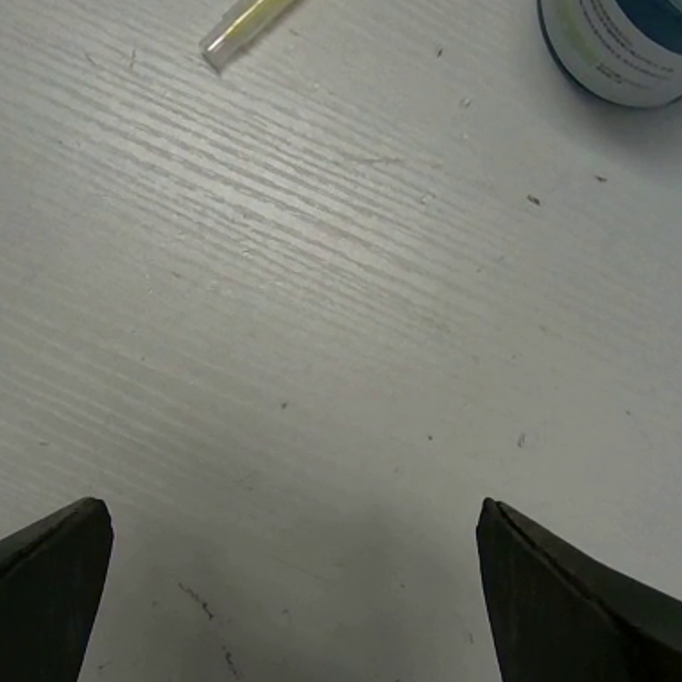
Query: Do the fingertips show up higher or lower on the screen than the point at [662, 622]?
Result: Higher.
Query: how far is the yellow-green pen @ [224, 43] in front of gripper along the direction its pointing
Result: 13.2 cm.
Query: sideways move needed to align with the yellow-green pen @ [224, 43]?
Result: Left 2.3 cm.
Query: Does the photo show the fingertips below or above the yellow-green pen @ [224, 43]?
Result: Below.
